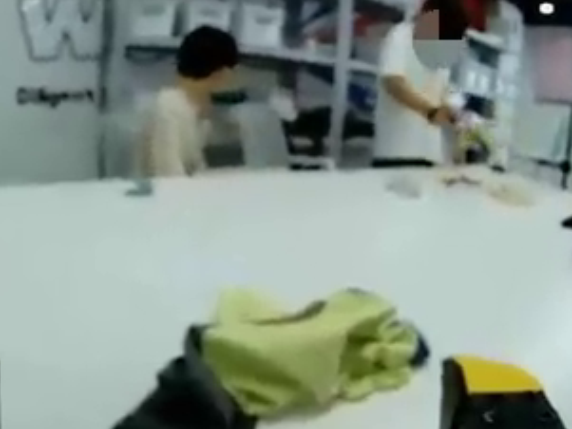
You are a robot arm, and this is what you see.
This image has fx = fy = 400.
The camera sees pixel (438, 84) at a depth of 1.762 m.
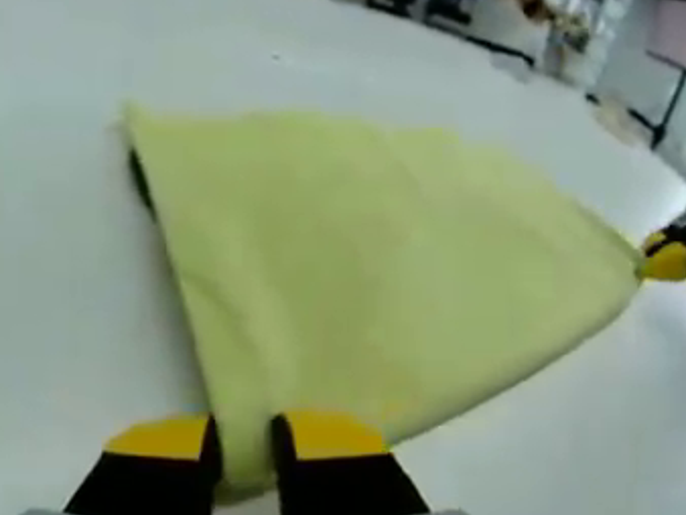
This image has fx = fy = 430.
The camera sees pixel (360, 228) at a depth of 0.220 m.
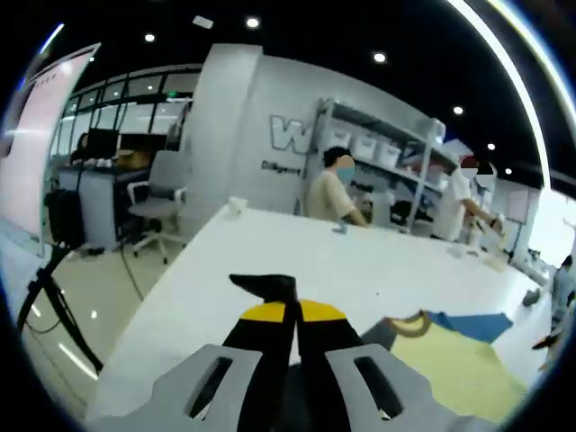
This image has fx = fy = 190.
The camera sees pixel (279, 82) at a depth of 2.201 m.
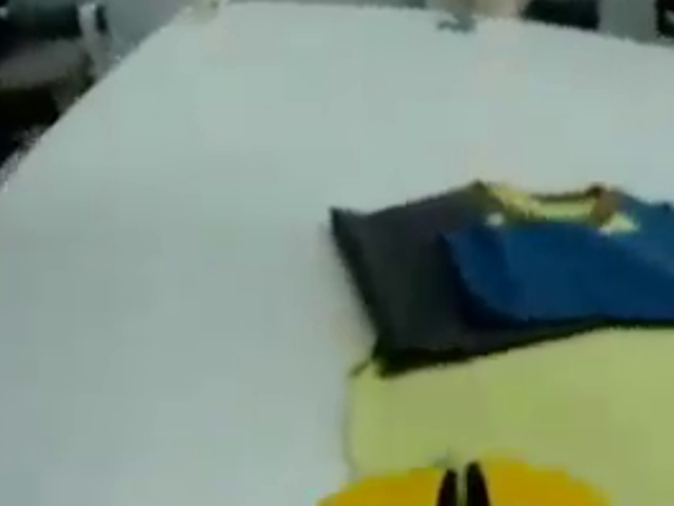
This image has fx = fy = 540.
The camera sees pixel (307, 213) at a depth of 0.426 m.
